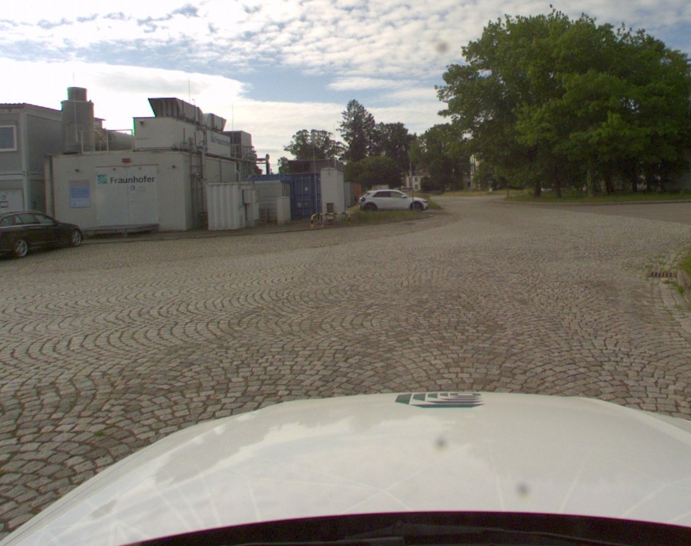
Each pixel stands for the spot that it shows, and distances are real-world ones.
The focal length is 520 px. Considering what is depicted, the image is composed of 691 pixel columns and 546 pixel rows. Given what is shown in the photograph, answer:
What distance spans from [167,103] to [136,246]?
8.59m

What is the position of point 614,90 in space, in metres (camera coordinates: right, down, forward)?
(18.05, -11.89, 31.42)

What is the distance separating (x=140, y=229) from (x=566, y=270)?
1834 cm

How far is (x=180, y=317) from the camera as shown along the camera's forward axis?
281 inches

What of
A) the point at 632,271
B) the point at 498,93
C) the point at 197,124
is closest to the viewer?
the point at 632,271

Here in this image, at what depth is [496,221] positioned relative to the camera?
22826 millimetres

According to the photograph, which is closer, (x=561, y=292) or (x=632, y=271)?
(x=561, y=292)

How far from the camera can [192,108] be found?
26779 mm

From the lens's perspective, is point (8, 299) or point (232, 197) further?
point (232, 197)

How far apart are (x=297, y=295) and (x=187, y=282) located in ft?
8.45

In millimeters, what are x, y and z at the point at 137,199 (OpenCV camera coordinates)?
(-8773, -3295, 24289)

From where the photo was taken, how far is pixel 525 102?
40338mm

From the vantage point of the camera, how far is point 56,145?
26.6m

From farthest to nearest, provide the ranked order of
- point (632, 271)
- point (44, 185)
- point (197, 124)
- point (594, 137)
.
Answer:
point (594, 137) → point (197, 124) → point (44, 185) → point (632, 271)

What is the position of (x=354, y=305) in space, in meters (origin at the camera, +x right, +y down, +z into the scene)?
(0.18, 0.42, 7.32)

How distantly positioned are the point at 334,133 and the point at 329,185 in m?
5.13

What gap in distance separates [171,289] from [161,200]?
633 inches

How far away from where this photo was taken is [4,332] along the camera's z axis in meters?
6.90

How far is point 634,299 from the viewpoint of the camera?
22.6ft

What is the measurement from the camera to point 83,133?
2466 cm

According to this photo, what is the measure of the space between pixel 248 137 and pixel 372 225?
13.8 meters

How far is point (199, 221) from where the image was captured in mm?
26025

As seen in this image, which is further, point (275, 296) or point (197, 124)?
point (197, 124)
